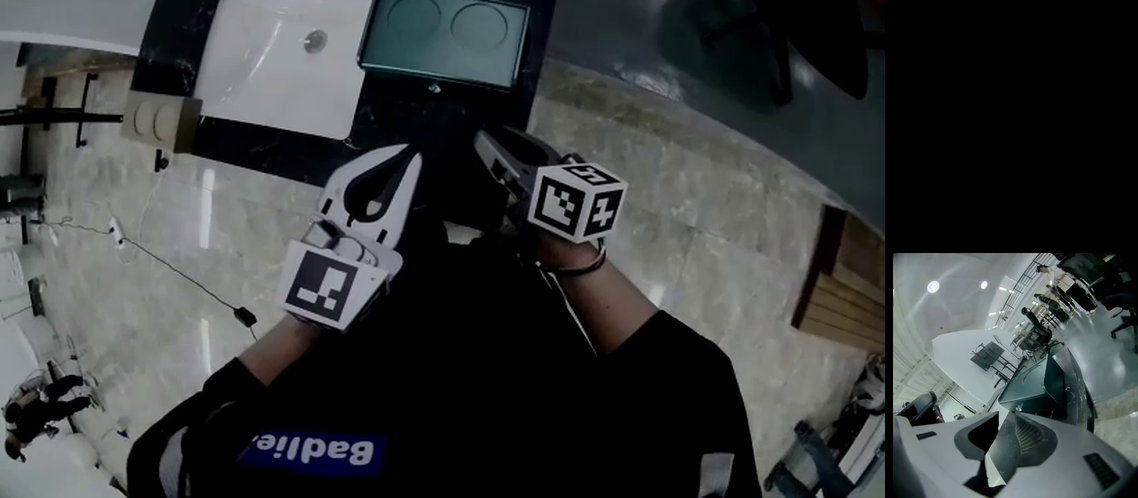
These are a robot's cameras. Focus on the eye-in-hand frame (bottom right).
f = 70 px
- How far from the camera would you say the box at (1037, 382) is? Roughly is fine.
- around 18 cm
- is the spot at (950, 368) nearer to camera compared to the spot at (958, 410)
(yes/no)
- yes
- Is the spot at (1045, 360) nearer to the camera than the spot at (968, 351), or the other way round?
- the spot at (1045, 360)
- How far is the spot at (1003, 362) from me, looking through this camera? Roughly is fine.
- around 251 cm
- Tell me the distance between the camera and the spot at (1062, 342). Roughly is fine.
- around 147 cm
